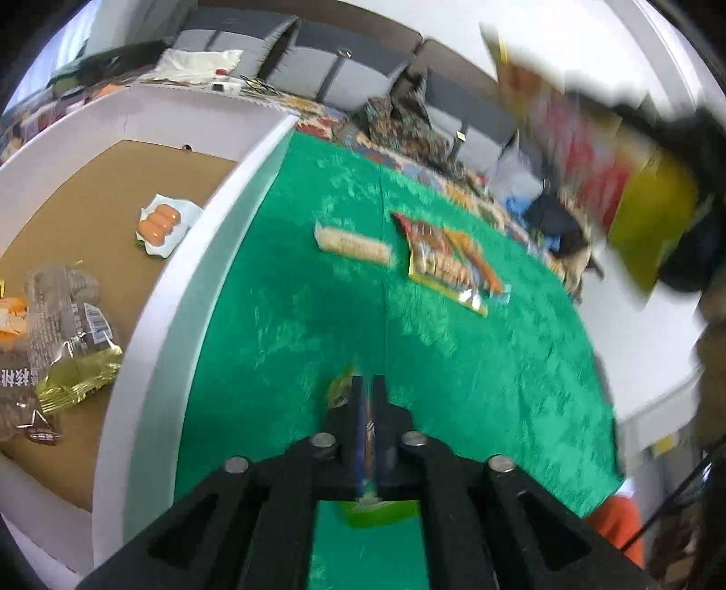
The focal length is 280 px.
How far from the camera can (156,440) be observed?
96mm

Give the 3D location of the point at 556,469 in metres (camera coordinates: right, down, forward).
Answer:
(0.272, 0.225, 0.283)

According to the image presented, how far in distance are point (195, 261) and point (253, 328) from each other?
0.352 feet

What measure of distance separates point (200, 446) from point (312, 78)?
1315mm

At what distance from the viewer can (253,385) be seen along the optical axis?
7.58 inches

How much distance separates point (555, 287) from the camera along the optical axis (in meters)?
0.70

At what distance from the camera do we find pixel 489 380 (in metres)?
0.32

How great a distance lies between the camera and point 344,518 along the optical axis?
161 mm

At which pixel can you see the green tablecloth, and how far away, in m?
(316, 318), 0.256 m

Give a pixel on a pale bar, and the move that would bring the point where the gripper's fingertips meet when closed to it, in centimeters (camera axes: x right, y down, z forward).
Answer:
(354,244), offset (-1.4, -11.3, 19.4)

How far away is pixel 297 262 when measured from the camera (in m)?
0.28

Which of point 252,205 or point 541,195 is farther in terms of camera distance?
point 541,195

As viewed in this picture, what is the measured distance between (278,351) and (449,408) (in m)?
0.18

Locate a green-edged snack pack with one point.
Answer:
(382, 514)

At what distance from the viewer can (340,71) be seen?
2.834ft

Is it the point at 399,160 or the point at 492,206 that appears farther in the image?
the point at 492,206

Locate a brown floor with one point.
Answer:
(80, 218)

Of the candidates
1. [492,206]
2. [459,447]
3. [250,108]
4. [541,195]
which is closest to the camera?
[459,447]

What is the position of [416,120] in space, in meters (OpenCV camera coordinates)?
(0.221, -0.845, 1.019)

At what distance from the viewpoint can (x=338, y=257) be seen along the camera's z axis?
1.048ft

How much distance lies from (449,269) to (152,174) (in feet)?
1.43
